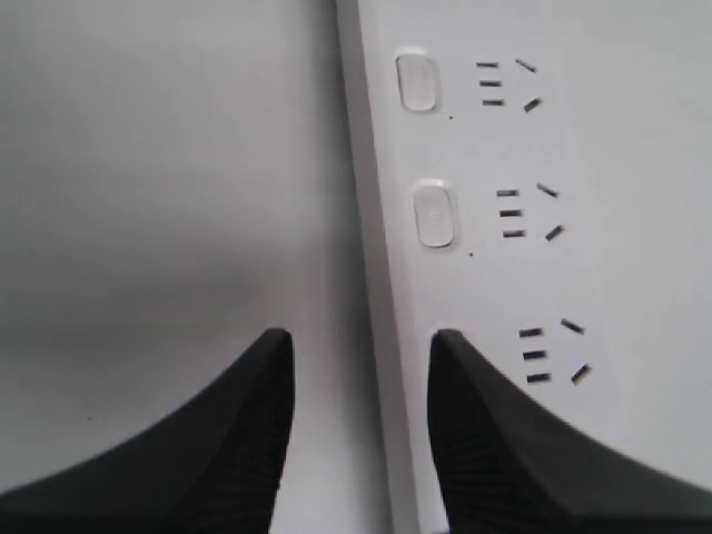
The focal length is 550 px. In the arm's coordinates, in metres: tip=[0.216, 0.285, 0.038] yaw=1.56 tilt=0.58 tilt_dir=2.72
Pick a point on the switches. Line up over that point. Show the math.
Switches: at (433, 215)
Going straight down, the gripper lands at: (312, 380)
Gap right in the image ≈ 0.028 m
Gap up in the image ≈ 0.048 m
Image right, in the arm's axes = (cos(yaw), sin(yaw)) = (cos(1.56), sin(1.56)) = (0.011, 1.000)
Image up, in the arm's axes = (-sin(yaw), cos(yaw)) = (-1.000, 0.011)
Move = gap right × image right + gap up × image up = 0.028 × (0.011, 1.000) + 0.048 × (-1.000, 0.011) = (-0.048, 0.029) m
Target = tip + move = (0.216, 0.285) + (-0.048, 0.029) = (0.168, 0.314) m
Distance to move = √((-0.048)² + 0.029²) = 0.056 m
Lined up to begin with (within 0.02 m)? 0.056 ≥ 0.02, so no
